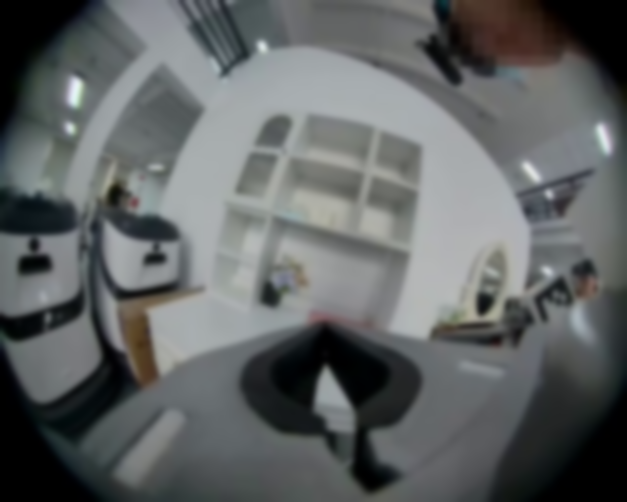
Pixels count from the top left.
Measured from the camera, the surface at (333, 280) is 90 centimeters away.
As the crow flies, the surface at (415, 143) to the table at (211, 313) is 134 centimeters.
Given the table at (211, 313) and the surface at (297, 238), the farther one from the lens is the surface at (297, 238).
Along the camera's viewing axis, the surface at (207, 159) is 98 centimeters out.
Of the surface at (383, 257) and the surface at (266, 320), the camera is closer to the surface at (266, 320).
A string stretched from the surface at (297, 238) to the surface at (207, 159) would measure 109 centimeters.
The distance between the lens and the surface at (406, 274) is 64 centimeters.
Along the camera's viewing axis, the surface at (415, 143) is 63 centimeters out.
